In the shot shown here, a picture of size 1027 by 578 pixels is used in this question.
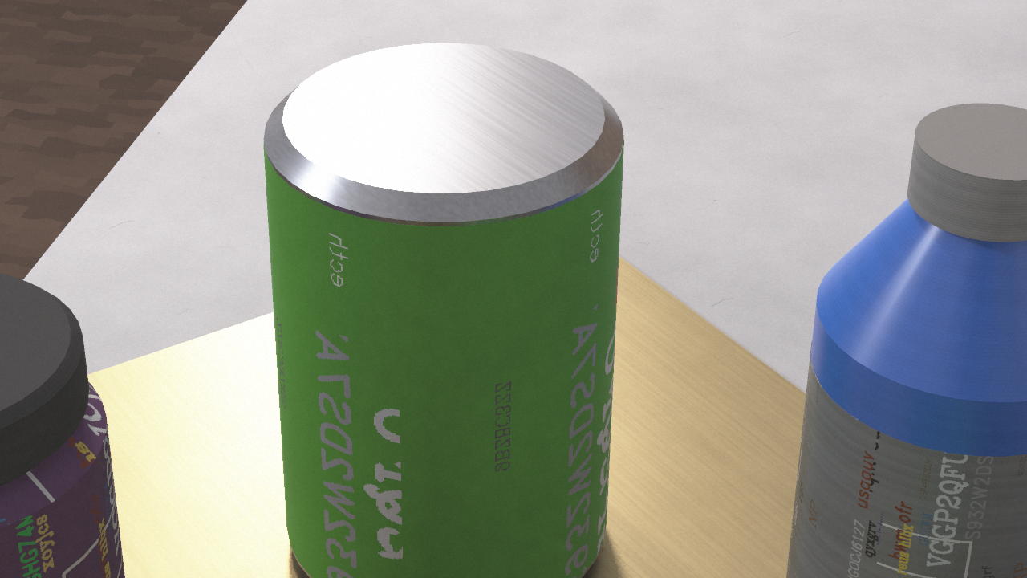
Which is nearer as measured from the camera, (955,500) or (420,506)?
(955,500)

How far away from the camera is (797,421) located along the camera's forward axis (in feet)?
1.710

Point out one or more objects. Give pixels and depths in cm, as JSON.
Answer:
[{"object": "can", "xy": [444, 313], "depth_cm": 40.5}]

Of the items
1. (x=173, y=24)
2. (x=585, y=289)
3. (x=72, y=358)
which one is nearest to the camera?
(x=72, y=358)

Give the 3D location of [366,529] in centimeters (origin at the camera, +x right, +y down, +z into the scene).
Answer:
(-3.1, 5.1, 43.9)

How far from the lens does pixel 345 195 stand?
39.9cm

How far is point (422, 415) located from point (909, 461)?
0.098 meters

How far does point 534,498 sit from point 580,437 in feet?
0.053

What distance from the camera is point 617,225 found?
427 mm

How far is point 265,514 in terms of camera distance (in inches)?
19.18

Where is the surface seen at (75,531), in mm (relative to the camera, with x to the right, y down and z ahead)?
(-78, 43, 369)

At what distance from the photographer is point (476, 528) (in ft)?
1.429

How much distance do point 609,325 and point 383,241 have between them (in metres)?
0.062

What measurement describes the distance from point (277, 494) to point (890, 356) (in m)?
0.171

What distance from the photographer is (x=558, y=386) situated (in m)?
0.426

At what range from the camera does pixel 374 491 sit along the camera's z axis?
43.3 cm

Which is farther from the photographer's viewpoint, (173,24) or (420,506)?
(173,24)

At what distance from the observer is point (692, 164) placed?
0.638 metres
